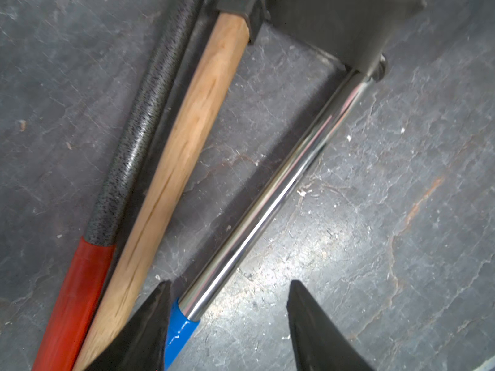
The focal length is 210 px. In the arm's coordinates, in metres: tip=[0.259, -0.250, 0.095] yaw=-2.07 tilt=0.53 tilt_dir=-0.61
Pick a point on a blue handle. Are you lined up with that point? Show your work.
Blue handle: pixel (182, 327)
Going straight down, the gripper lands at: (222, 255)
Error right in the picture ≈ -0.030 m
Error up in the picture ≈ -0.048 m
Picture right, in the arm's axes = (cos(yaw), sin(yaw)) = (cos(-2.07), sin(-2.07)) = (-0.479, -0.878)
Picture up, in the arm's axes = (-sin(yaw), cos(yaw)) = (0.878, -0.479)
Move = error right × picture right + error up × picture up = -0.030 × (-0.479, -0.878) + (-0.048) × (0.878, -0.479) = (-0.028, 0.049) m
New position = tip + move = (0.259, -0.250) + (-0.028, 0.049) = (0.231, -0.201) m
Length of the move = √((-0.028)² + 0.049²) = 0.056 m
Lined up (within 0.02 m)? 0.056 ≥ 0.02, so no
